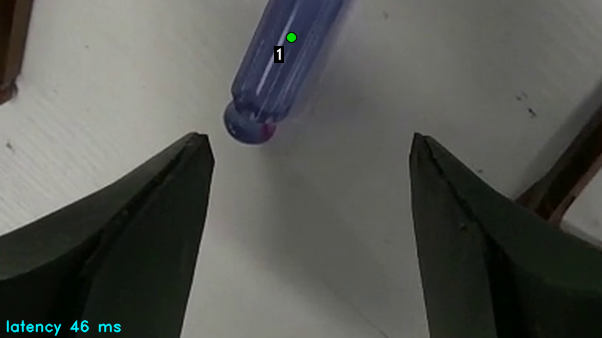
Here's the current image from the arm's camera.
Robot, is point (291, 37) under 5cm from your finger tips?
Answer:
Yep
